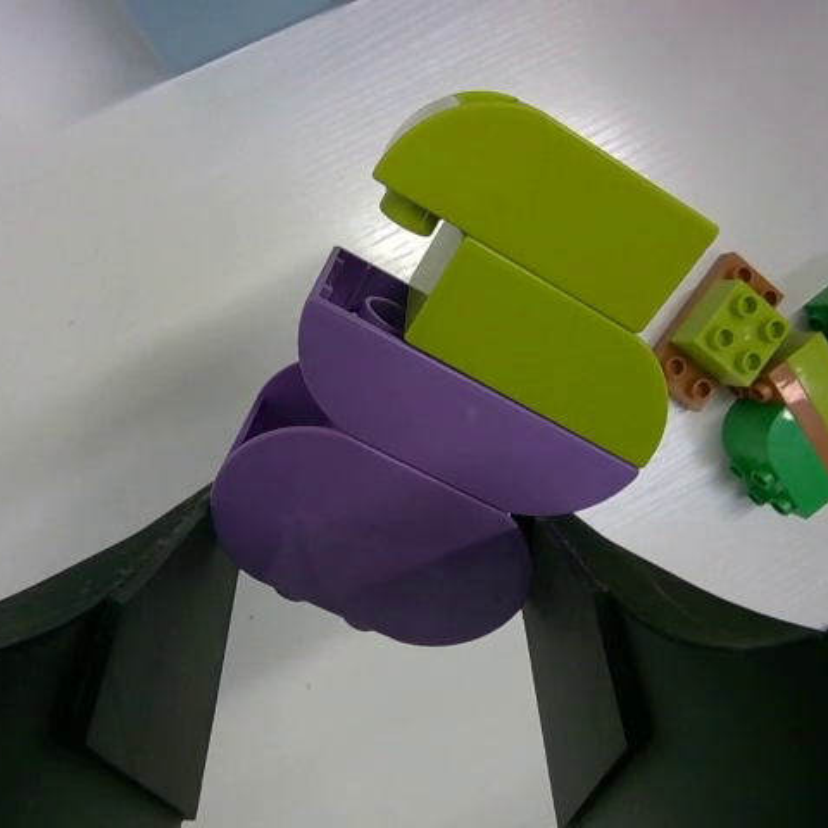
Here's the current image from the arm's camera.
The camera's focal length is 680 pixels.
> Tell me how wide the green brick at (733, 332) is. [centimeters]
Maybe 3.5 cm.
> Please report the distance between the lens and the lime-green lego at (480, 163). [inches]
Roughly 3.7 in from the viewpoint.
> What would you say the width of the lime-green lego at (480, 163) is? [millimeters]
Just about 19 mm.
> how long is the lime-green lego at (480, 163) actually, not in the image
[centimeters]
Looks like 4.7 cm.
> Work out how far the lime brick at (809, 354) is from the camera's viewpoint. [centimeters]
Looks like 27.4 cm.
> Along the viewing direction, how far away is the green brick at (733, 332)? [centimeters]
About 26.8 cm.
